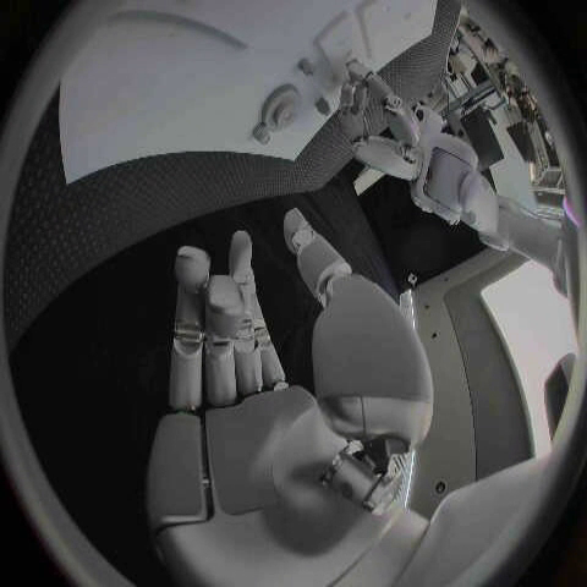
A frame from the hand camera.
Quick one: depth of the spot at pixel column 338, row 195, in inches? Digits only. 82.1
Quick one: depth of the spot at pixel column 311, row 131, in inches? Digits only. 10.8
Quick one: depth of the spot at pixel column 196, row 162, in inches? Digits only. 6.7
